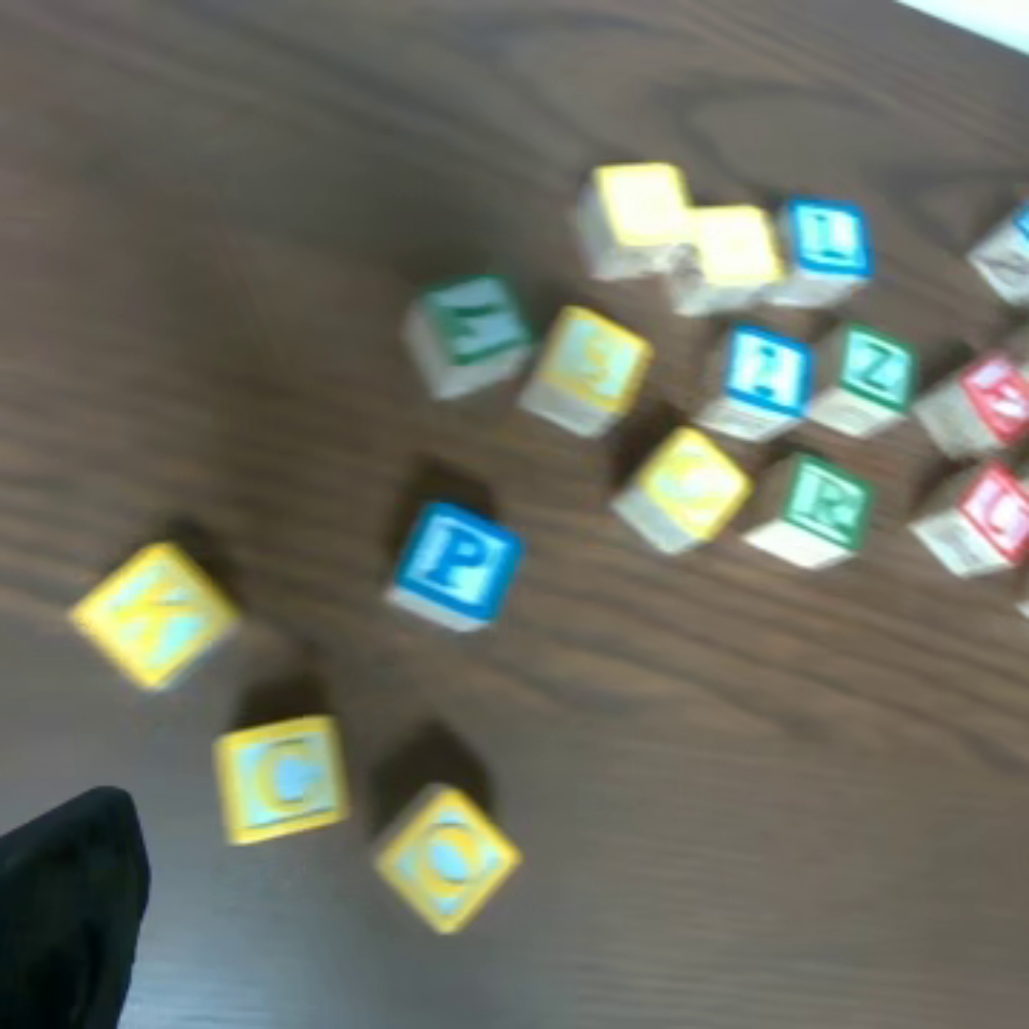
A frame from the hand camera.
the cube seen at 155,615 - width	1.3 in
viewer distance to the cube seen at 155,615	10.1 in
